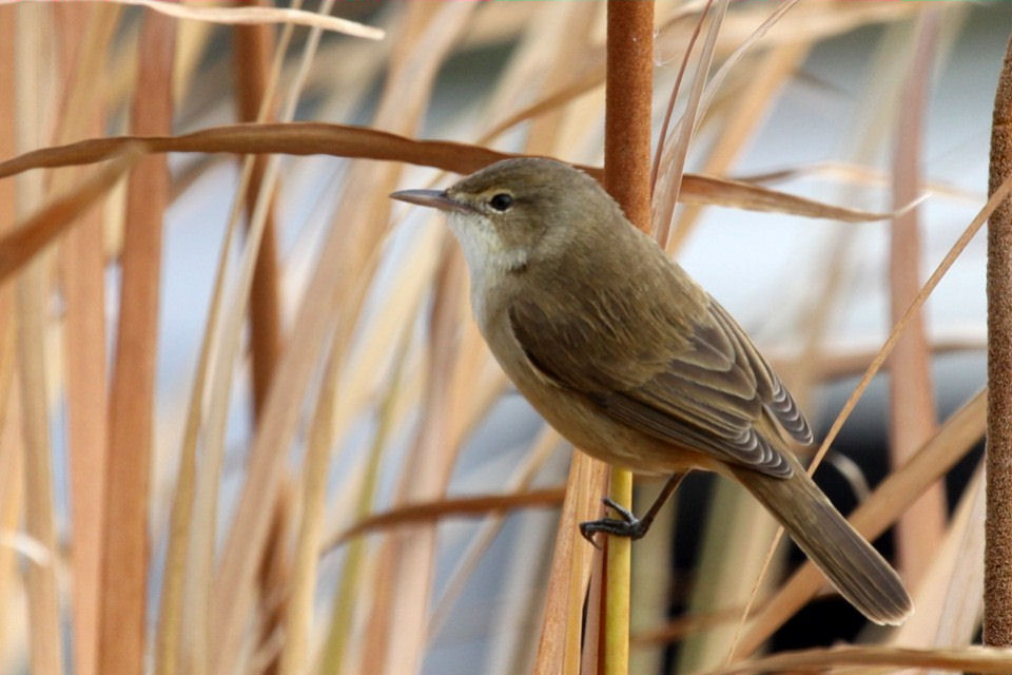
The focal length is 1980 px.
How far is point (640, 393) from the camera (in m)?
0.395
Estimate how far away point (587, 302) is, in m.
0.402
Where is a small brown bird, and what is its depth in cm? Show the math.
Location: (640, 357)
Edges: (459, 184), (906, 614)
Apparent size = sqrt((906 - 459)**2 + (614 - 184)**2) = 620 px
Real size ~ 12.5 cm
Distance from the camera = focal length * real size / apparent size = 1980 * 12.5 / 620 = 39.9 cm
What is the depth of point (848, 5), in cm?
50.5
